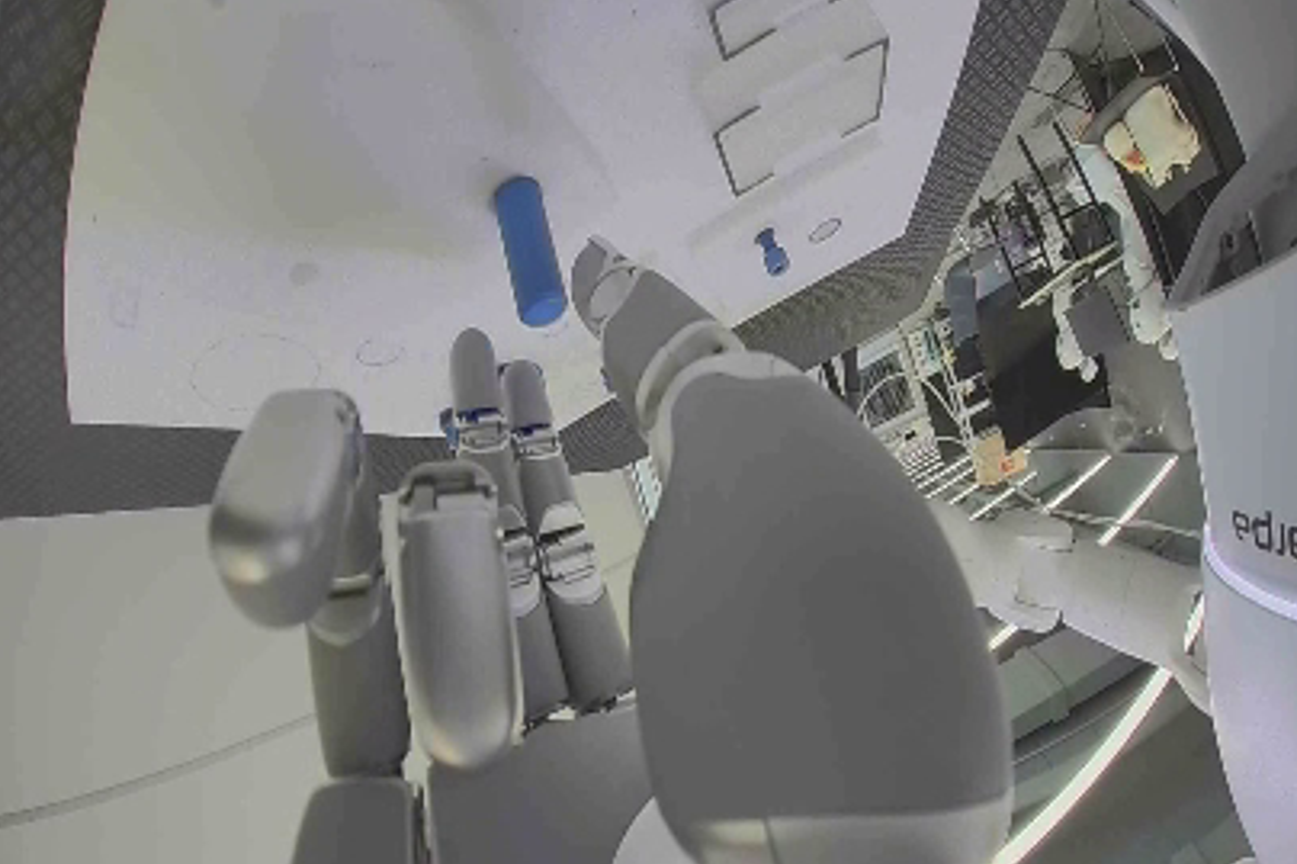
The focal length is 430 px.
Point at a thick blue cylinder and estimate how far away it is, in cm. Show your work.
Pixel: (521, 213)
Opposite edges: (513, 177), (545, 322)
Size in the image = sqrt((545 - 513)**2 + (322 - 177)**2) = 148 px
Physical size ~ 4.8 cm
Depth = focal length * physical size / size in the image = 430 * 4.8 / 148 = 13.9 cm
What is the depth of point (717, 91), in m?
0.133
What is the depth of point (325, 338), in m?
0.162
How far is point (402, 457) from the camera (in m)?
0.316
